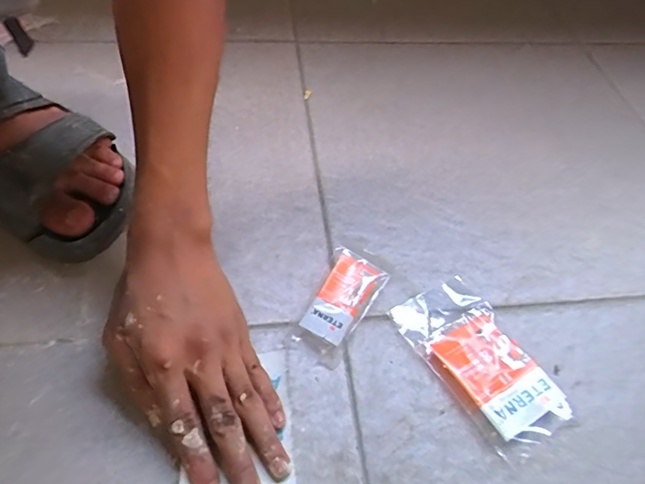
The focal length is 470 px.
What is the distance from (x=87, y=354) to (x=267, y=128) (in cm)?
28.4

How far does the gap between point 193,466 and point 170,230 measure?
149 millimetres

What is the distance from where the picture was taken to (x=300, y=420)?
32.8cm

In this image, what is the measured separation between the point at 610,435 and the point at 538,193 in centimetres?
22.7

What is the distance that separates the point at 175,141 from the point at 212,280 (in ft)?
0.32

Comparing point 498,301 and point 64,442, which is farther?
point 498,301

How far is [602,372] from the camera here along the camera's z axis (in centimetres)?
36.4

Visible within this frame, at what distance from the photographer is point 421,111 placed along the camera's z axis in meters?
0.56

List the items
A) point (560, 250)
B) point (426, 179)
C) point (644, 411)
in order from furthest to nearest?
1. point (426, 179)
2. point (560, 250)
3. point (644, 411)

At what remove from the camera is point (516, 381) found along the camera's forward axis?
13.38 inches

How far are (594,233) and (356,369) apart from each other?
267mm

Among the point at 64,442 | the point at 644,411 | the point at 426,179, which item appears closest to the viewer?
the point at 64,442

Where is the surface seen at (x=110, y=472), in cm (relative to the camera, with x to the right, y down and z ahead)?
(-13.3, 14.5, 29.7)

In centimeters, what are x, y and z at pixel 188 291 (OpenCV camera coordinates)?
(-9.0, 3.3, 31.6)

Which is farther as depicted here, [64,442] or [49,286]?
[49,286]

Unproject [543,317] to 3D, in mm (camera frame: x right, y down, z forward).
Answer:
(182, 62, 389)

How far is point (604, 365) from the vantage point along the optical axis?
36.7cm

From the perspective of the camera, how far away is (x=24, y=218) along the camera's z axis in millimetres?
380

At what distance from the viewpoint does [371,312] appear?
1.250 feet

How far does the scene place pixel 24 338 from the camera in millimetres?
345

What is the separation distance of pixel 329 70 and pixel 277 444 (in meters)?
0.44

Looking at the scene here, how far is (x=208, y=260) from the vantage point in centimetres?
34.0

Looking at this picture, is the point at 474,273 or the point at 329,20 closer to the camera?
the point at 474,273
